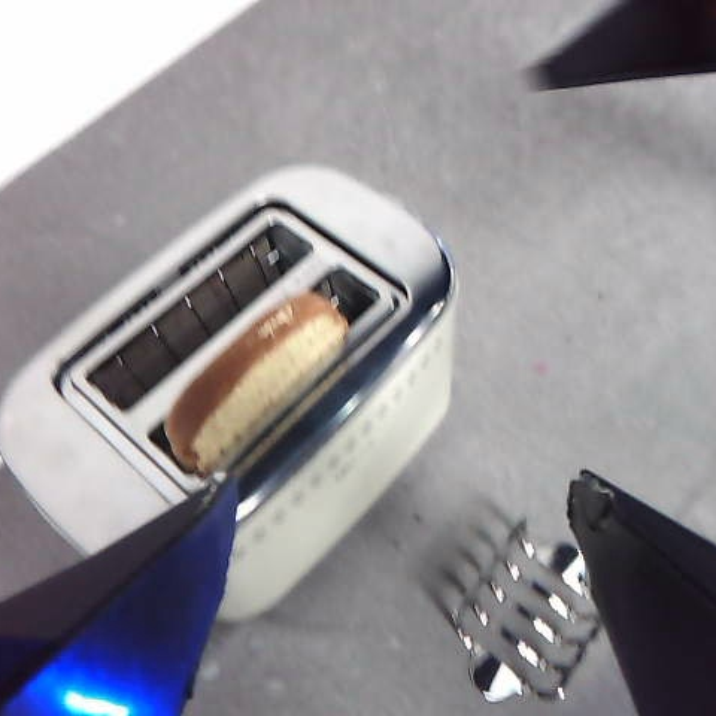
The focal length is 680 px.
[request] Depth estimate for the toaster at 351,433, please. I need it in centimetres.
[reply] approximately 36.3 cm
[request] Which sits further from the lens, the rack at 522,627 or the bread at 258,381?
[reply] the rack
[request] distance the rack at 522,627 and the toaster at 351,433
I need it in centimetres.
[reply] approximately 20.4 cm
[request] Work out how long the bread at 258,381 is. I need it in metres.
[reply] approximately 0.109 m
